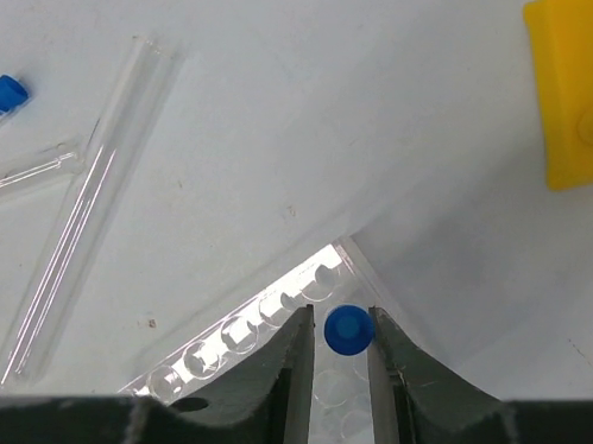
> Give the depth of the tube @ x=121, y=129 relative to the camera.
Looks like 21.7 cm.
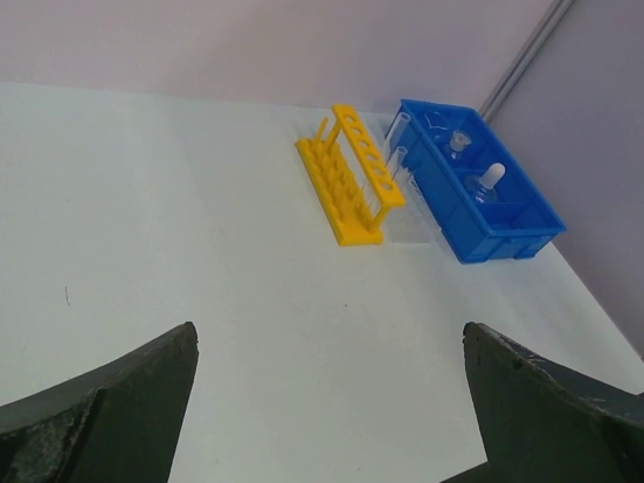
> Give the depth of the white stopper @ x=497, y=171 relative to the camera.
Looks like 79.9 cm.
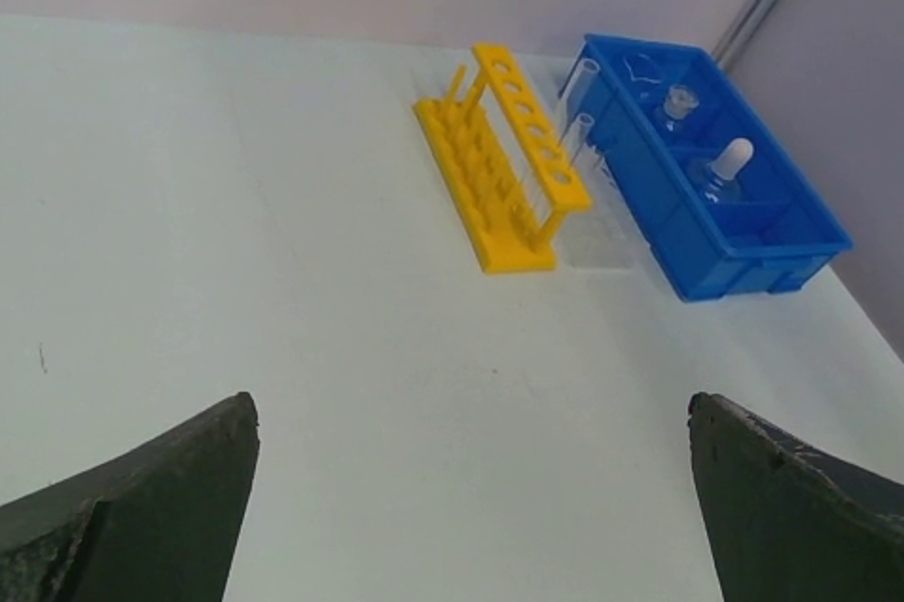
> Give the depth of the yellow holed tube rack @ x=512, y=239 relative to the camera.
Looks like 71.4 cm.
